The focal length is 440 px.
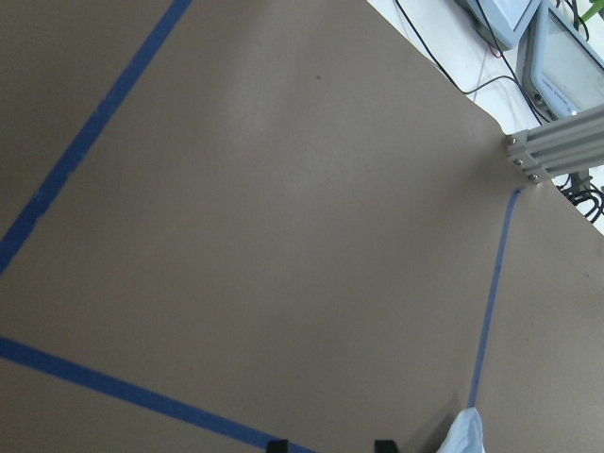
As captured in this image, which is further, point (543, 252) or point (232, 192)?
point (543, 252)

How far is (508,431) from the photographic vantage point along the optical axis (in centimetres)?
44.4

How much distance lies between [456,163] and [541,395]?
275 millimetres

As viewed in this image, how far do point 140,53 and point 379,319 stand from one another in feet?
0.90

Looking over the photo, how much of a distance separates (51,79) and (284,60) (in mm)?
175

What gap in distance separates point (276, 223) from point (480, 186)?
267 millimetres

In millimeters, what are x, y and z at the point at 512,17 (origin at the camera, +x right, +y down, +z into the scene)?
(356, -358, 739)

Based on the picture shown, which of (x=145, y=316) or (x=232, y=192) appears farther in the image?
(x=232, y=192)

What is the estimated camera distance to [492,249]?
479mm

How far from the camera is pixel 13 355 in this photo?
23.1cm

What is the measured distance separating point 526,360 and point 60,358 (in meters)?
0.45

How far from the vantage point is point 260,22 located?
35.5 centimetres

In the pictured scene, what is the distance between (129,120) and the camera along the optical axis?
28.5 cm

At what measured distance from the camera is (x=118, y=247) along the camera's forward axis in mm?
269

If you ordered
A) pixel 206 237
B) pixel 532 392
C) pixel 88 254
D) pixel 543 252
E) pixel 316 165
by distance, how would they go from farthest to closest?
pixel 543 252 → pixel 532 392 → pixel 316 165 → pixel 206 237 → pixel 88 254

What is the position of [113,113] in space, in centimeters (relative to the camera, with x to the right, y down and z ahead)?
(-12.0, -7.4, 28.0)

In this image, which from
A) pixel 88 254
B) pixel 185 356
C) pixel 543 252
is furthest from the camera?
pixel 543 252

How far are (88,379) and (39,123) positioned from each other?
5.95 inches

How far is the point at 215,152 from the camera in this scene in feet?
1.03

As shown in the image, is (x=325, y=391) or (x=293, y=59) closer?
(x=325, y=391)

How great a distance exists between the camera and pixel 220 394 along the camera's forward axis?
11.36 inches

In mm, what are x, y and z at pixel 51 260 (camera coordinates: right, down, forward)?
(-142, 18, 248)

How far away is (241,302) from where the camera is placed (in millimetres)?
307
